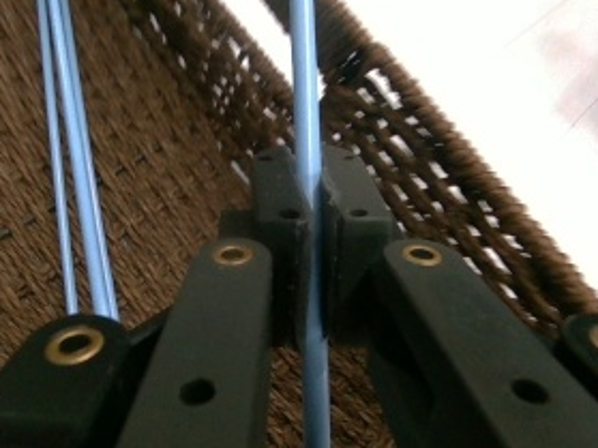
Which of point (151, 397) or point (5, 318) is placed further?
point (5, 318)

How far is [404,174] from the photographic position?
197 millimetres

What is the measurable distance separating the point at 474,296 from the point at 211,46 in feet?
0.66

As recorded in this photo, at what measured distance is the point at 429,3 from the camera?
0.40 meters

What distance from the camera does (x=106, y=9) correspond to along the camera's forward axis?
0.26 meters

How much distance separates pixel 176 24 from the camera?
240 mm

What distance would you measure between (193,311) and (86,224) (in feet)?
0.56

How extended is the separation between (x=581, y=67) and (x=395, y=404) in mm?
496

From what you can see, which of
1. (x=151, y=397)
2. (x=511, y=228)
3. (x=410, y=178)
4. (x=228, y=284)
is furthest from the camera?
(x=410, y=178)

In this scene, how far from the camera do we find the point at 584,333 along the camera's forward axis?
6.7cm

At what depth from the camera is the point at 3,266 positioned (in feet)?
0.64

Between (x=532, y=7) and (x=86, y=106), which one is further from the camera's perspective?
(x=532, y=7)

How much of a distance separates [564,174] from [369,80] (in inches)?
11.02

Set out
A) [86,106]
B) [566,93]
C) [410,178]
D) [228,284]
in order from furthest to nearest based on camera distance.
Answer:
[566,93]
[86,106]
[410,178]
[228,284]

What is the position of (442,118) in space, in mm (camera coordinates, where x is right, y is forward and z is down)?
(53, 176, -39)

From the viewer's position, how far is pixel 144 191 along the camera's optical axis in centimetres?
23.4

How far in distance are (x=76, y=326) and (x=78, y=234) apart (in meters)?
0.17

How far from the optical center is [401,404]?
7.6 centimetres

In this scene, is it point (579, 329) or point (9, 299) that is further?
point (9, 299)

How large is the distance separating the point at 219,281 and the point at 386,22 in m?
0.35

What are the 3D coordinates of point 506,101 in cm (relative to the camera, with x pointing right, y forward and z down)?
(17.1, 39.5, -10.1)

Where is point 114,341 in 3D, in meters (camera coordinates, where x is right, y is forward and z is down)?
(-0.025, 0.062, 0.016)

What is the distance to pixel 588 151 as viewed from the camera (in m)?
0.42
